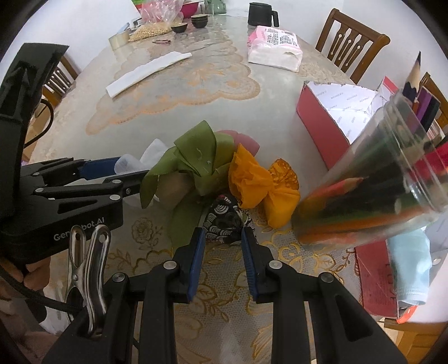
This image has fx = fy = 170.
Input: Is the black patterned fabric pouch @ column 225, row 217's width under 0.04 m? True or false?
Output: true
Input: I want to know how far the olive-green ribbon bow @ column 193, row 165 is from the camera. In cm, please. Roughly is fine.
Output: ~11 cm
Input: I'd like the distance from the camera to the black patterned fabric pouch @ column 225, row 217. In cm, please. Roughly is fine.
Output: ~12 cm
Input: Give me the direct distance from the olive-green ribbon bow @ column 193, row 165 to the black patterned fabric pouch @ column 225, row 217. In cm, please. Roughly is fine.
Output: ~4 cm
